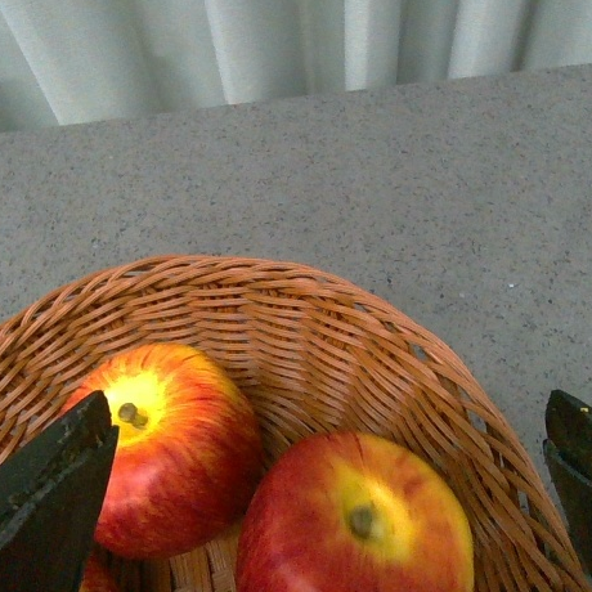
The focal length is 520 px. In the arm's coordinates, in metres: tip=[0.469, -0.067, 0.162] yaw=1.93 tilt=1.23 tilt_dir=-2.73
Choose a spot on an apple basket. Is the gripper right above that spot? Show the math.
Apple basket: pixel (322, 357)
Going straight down, the gripper lands at: (326, 508)
Offset right in the image ~ 0.001 m
Offset up in the image ~ 0.069 m
Image right, in the arm's axes = (cos(yaw), sin(yaw)) = (cos(1.93), sin(1.93)) = (-0.352, 0.936)
Image up, in the arm's axes = (-sin(yaw), cos(yaw)) = (-0.936, -0.352)
Move = offset right * image right + offset up * image up = 0.001 * (-0.352, 0.936) + 0.069 * (-0.936, -0.352) = (-0.065, -0.023) m
Target = tip + move = (0.469, -0.067) + (-0.065, -0.023) = (0.404, -0.090) m
Length of the move = sqrt((-0.065)**2 + (-0.023)**2) = 0.069 m
Lined up (within 0.02 m)? 0.069 >= 0.02, so no
